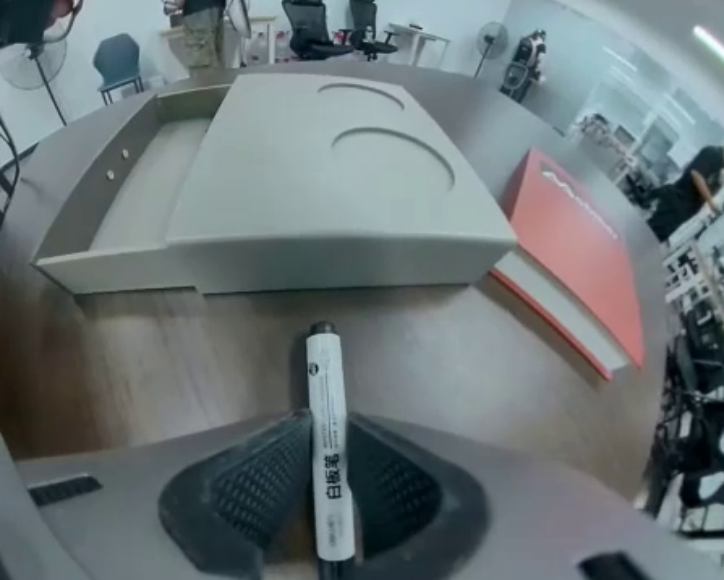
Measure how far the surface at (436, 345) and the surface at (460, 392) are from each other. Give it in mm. ~31 mm
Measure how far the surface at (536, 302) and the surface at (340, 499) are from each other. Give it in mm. ~188 mm
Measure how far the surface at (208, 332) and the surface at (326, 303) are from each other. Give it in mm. ~68 mm
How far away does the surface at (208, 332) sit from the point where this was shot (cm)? ~11.3 cm
